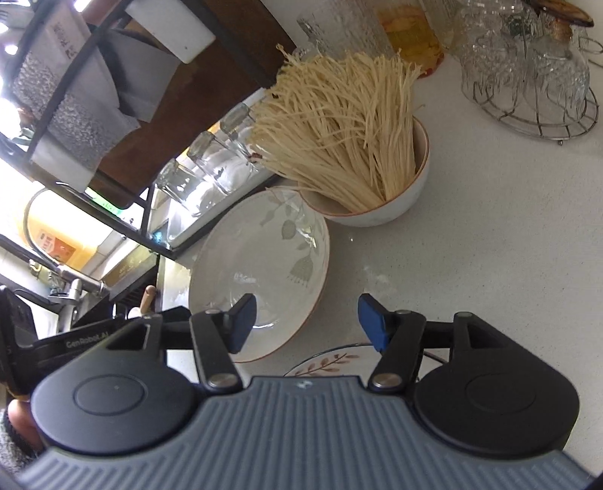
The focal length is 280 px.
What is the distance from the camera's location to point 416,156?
0.700 ft

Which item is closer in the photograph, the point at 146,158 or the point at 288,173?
the point at 288,173

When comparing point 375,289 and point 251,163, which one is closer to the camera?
point 375,289

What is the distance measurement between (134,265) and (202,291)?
0.318 meters

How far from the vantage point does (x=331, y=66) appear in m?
0.219

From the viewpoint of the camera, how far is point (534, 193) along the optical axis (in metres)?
0.182

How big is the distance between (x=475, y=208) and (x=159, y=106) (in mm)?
405

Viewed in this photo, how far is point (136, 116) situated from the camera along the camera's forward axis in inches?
10.30

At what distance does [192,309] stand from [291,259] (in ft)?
0.424

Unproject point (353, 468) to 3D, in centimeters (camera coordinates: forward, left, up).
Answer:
(3.2, -0.8, -3.8)

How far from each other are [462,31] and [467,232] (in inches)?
7.58

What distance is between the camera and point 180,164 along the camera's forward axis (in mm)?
399

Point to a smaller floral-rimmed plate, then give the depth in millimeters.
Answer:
(332,364), 181 millimeters

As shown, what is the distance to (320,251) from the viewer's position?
25.4 cm

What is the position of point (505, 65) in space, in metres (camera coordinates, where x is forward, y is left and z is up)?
(0.160, -0.171, 0.143)

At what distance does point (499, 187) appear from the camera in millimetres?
204

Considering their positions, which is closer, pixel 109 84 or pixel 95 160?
pixel 109 84

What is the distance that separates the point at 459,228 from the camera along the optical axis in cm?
21.1
